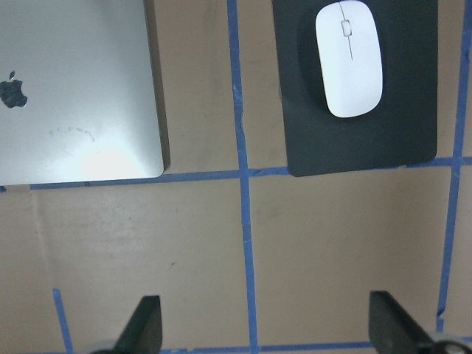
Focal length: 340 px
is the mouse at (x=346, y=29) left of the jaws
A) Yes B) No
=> B) No
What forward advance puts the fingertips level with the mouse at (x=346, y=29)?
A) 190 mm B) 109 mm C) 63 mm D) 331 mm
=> A) 190 mm
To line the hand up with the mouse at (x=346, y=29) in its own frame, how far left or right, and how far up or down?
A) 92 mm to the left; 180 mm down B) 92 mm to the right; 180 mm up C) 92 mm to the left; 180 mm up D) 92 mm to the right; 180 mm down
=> B) 92 mm to the right; 180 mm up
